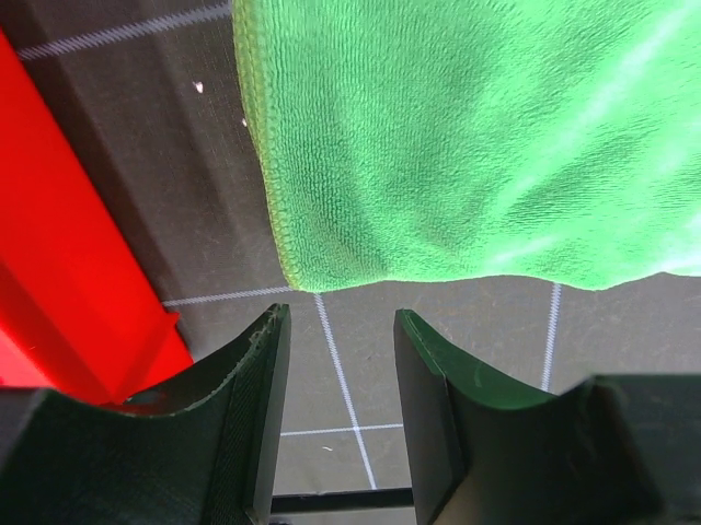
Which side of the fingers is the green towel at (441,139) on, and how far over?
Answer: 0.032 m right.
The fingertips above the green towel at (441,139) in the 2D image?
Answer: No.
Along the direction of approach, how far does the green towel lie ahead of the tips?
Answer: 0.034 m.
